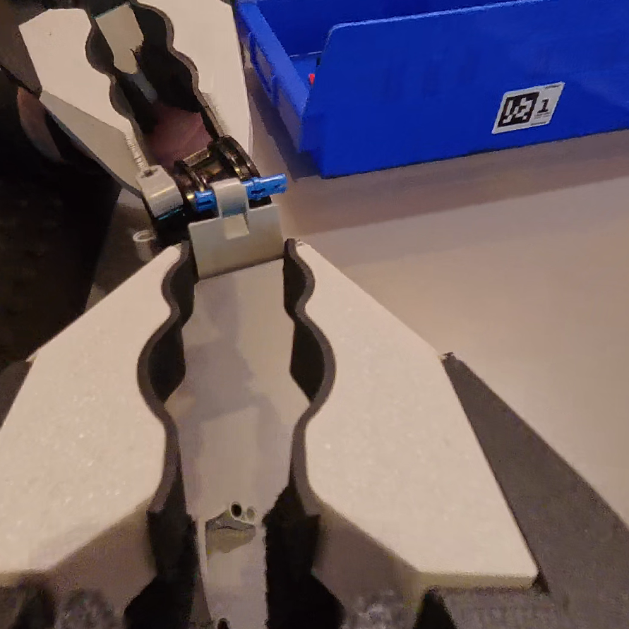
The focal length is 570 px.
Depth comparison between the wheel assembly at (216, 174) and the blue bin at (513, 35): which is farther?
the blue bin
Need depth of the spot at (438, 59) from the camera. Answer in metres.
The spot at (438, 59) sits about 0.331 m away.
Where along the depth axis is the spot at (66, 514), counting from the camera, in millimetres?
Somewhere near 66 mm.
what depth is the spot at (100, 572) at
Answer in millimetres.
Roughly 64 mm from the viewpoint.
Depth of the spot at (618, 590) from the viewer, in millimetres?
I'd estimate 68 mm.
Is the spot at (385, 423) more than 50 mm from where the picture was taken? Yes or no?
Yes.
